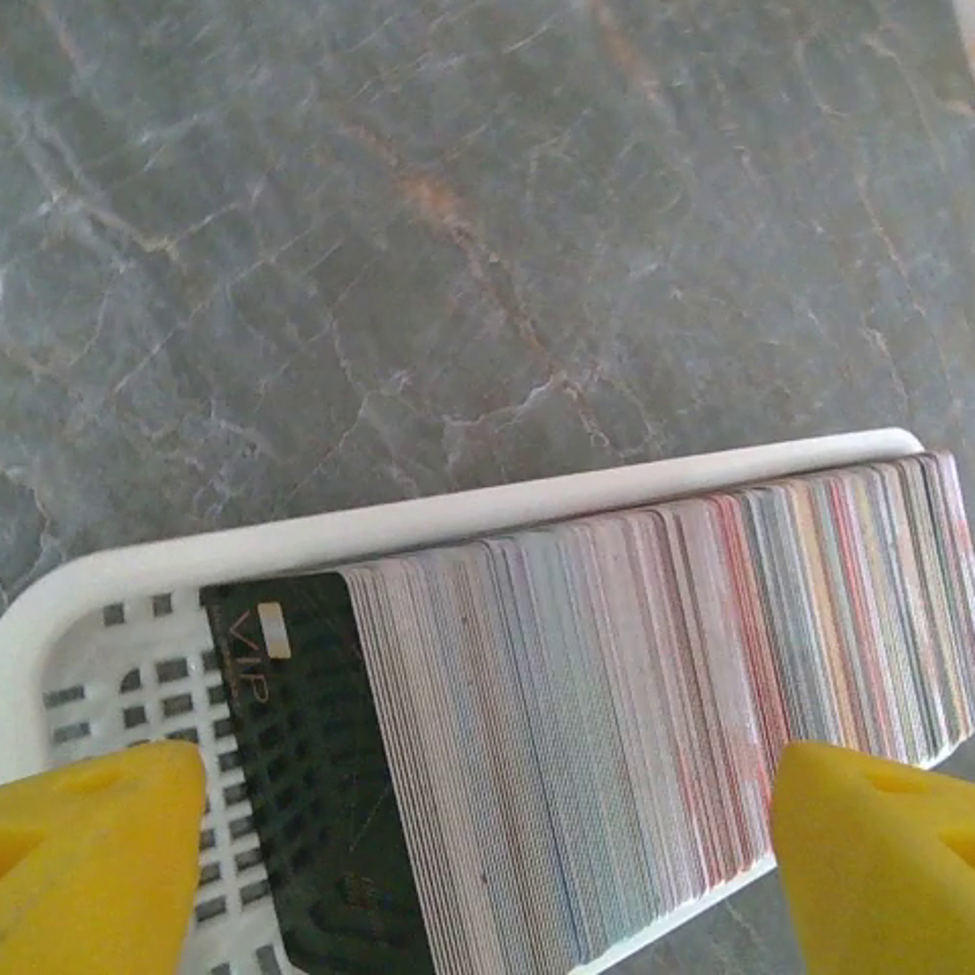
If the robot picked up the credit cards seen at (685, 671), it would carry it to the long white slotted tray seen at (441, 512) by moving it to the left in the frame.
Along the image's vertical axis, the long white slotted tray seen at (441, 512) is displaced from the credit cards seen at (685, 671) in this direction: up.
